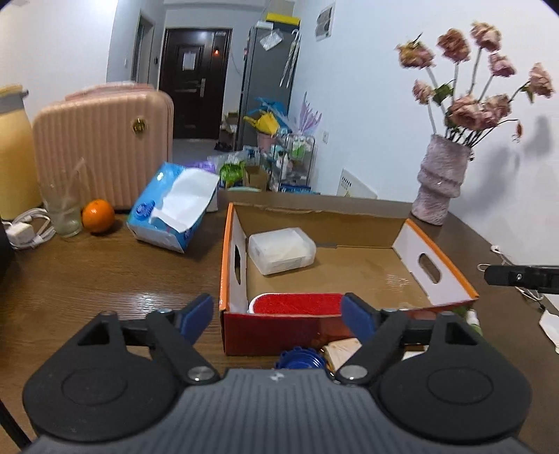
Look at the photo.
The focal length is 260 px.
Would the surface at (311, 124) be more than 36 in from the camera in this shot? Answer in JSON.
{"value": true}

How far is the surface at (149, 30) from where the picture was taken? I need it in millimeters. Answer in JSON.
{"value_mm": 2605}

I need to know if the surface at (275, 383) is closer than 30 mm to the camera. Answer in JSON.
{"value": false}

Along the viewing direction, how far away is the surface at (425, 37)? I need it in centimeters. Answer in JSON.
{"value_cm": 75.2}

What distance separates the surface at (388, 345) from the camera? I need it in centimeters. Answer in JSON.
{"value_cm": 7.2}

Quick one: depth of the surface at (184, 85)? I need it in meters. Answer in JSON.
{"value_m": 3.796}

